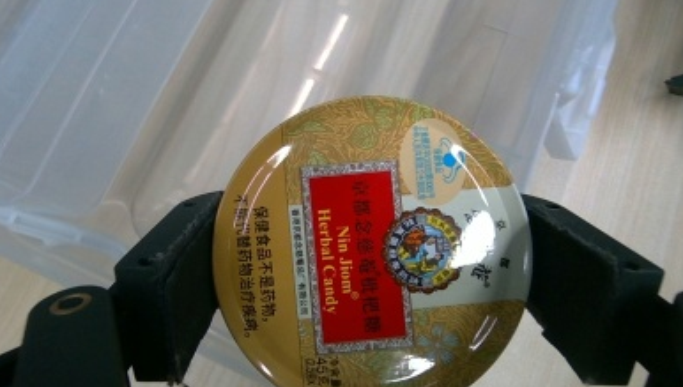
How far off is the round candy tin at column 372, row 244 from whoever took this picture? Round it. Approx. 8 cm.
Report the depth value at point column 338, row 278. Round it. Approx. 8 cm.
The round candy tin at column 372, row 244 to point column 506, row 278, how far? Round it. Approx. 3 cm.
Is the camera more than 4 cm away from point column 376, row 364? Answer yes or no. Yes.
Let me know the depth of point column 299, row 165. Round it. Approx. 8 cm.
Range to point column 443, row 66? Round it. Approx. 25 cm.
If you measured straight from point column 338, row 278 to point column 402, row 211 with a ruler, what would you get? Round it. Approx. 2 cm.
